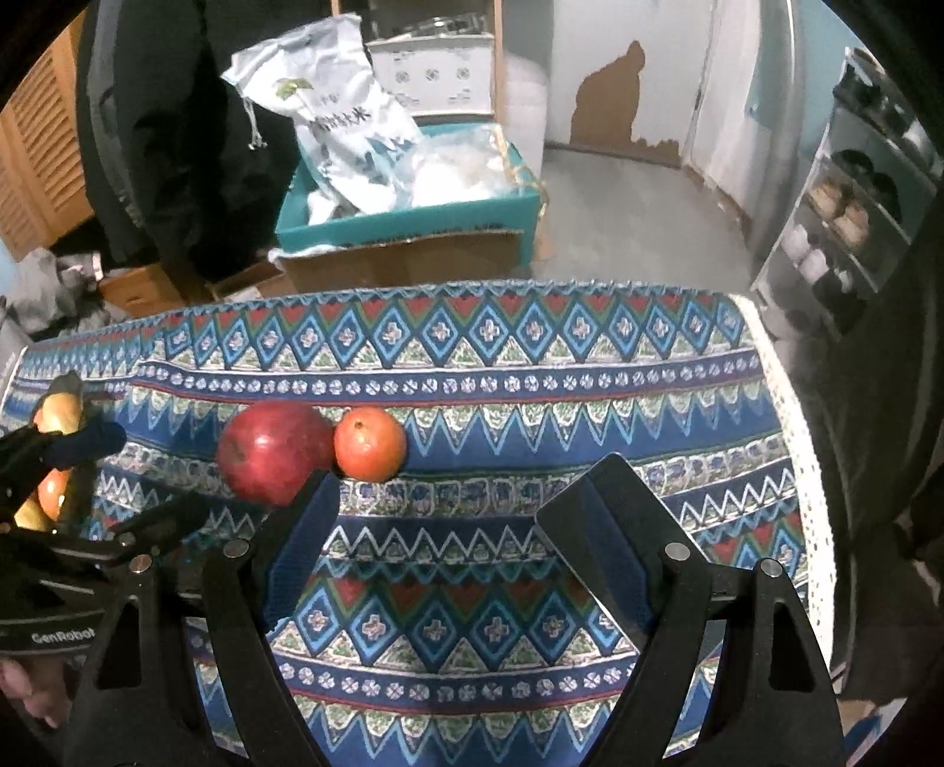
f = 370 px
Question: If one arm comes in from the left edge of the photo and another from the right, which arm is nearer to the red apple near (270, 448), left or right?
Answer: Left.

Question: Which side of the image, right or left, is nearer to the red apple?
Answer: Left.

